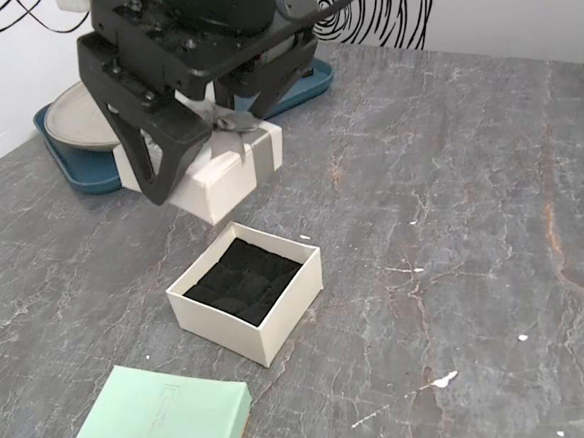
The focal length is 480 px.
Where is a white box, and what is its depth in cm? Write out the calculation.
Position in the image: (258, 342)
Opposite edges: (209, 339), (279, 237)
Apparent size = √((279 − 209)² + (339 − 237)²) = 124 px
Physical size ≈ 7.7 cm
Depth = focal length × physical size / apparent size = 480 × 7.7 / 124 = 29.8 cm
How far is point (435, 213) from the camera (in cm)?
36.5
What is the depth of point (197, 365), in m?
0.299
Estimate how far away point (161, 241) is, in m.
0.389
